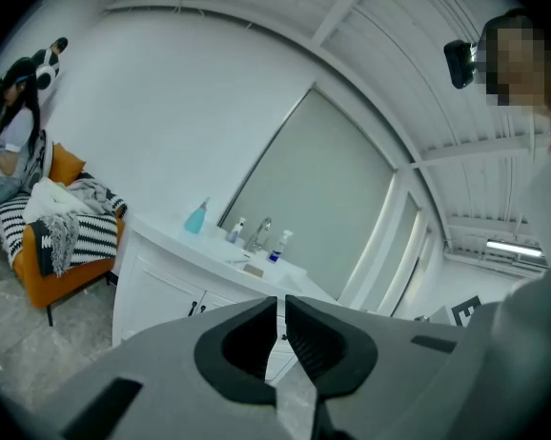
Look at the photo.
Could you check if the spot at pixel (190, 328) is closer to the camera than 0.04m?

No.

which is nearer, the spot at pixel (369, 296) or the spot at pixel (205, 230)

The spot at pixel (205, 230).

At what distance from the camera does the spot at pixel (210, 190) appear, in m?

0.89m.

